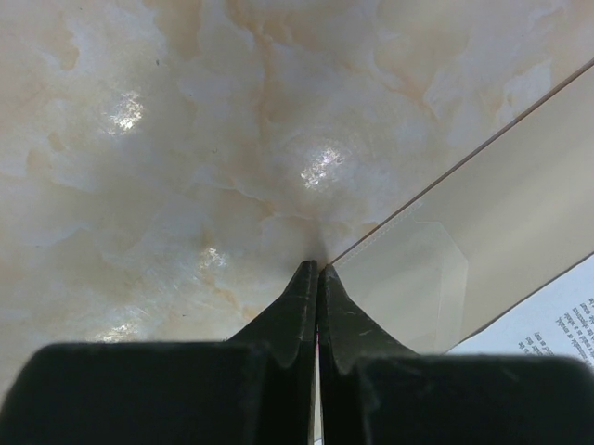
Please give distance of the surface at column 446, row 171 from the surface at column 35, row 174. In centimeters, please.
13.0 centimeters
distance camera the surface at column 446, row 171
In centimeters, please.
14.0 centimeters
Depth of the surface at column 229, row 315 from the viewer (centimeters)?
15.6 centimeters
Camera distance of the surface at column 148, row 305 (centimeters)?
14.7 centimeters
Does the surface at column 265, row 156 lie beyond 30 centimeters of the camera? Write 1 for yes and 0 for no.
0
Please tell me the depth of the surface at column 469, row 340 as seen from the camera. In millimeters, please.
189 millimeters
